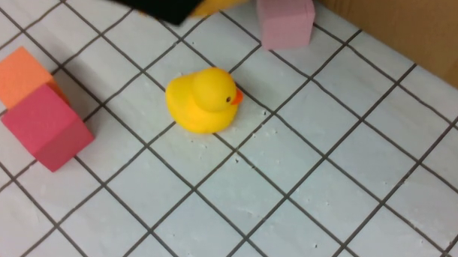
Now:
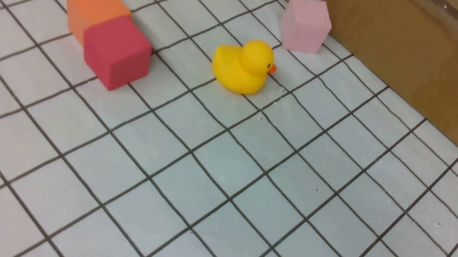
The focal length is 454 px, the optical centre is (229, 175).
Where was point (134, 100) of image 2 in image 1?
[82, 175]
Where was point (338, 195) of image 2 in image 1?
[346, 247]
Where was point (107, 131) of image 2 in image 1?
[54, 226]
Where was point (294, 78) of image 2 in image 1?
[280, 90]
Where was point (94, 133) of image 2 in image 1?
[40, 232]
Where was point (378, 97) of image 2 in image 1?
[400, 84]
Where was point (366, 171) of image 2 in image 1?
[386, 203]
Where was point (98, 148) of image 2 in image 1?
[46, 251]
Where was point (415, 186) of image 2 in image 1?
out of view
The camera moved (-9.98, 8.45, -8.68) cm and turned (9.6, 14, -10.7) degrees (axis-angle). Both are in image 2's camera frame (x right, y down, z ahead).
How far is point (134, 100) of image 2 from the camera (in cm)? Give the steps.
Match in image 1: (82, 175)
Lens distortion: small
Corrected for the turn = (82, 175) rotated by (-9.6, -14, 10.7) degrees = (-60, 214)
Parallax in x = -60 - 134 = -194 px
Pixels from centre = -60 - 229 = -289 px
Depth = (focal length · move right - pixels from centre · move ahead) / parallax = (454 · (-9.98) - (-289) · (-8.68)) / (-194) = (-4530.92 - 2508.52) / (-194) = -7039.44 / (-194) = 36.3 cm
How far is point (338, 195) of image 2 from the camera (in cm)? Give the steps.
Match in image 1: (346, 247)
Lens distortion: small
Corrected for the turn = (346, 247) rotated by (-9.6, -14, 10.7) degrees = (213, 335)
Parallax in y = 335 - 195 = 140 px
Pixels from centre = 335 - 175 = 160 px
Depth = (focal length · move down - pixels from centre · move ahead) / parallax = (454 · 8.45 - 160 · (-8.68)) / 140 = (3836.3 - (-1388.8)) / 140 = 5225.1 / 140 = 37.3 cm
